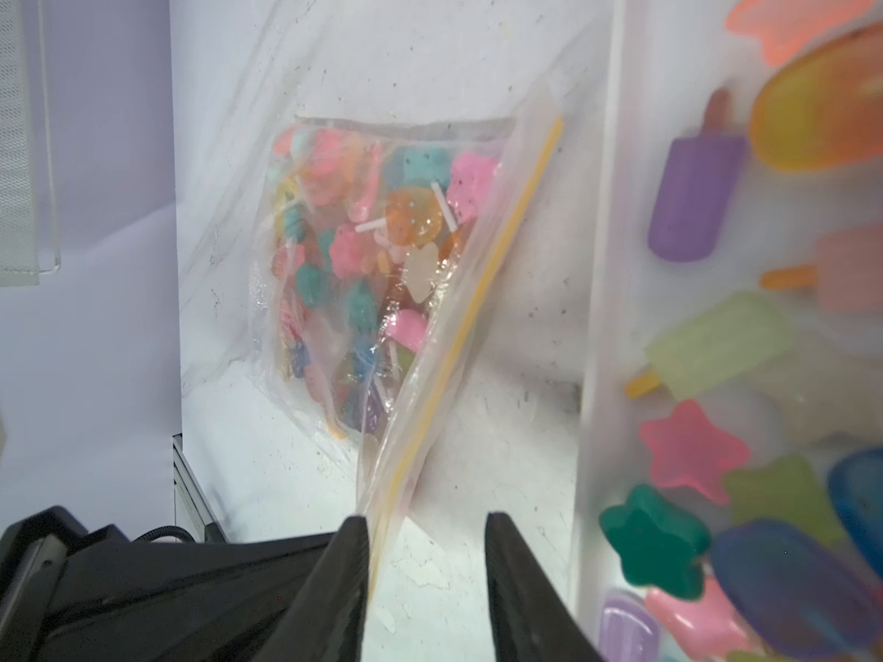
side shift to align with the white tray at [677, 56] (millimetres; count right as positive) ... 61
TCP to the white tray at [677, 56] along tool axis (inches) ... 1.8
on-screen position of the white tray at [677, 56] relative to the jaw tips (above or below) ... above
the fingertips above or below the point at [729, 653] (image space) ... above
